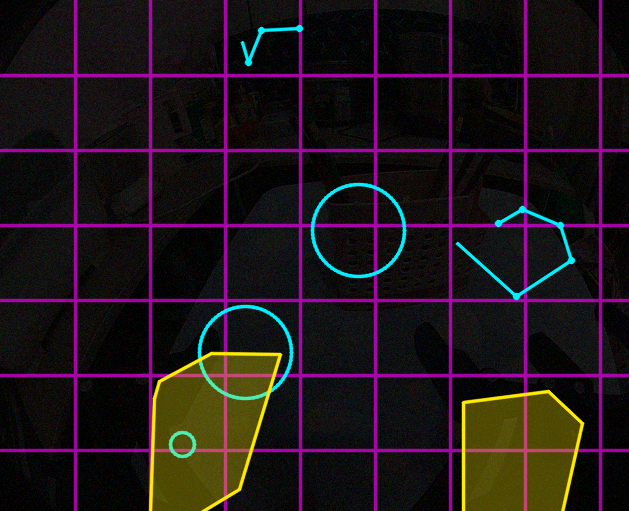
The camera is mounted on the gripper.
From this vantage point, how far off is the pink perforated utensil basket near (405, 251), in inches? It's roughly 9.0 inches from the lens.
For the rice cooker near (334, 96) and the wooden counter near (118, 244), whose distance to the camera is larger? The rice cooker is further.
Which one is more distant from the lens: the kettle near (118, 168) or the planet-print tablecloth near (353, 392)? Looks like the kettle.
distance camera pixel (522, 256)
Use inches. The camera is 11.8 inches from pixel (522, 256).
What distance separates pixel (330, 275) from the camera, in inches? About 13.2 inches.
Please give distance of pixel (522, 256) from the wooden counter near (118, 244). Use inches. Best guess: 29.4 inches.
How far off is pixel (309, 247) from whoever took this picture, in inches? 15.3 inches, roughly.
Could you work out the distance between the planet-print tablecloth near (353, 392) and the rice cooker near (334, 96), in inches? roughly 33.0 inches
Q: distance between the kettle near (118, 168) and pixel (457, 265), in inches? Around 33.0 inches.
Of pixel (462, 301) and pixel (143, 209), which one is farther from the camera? Pixel (143, 209) is the farther one.
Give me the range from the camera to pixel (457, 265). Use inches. Approximately 9.9 inches.
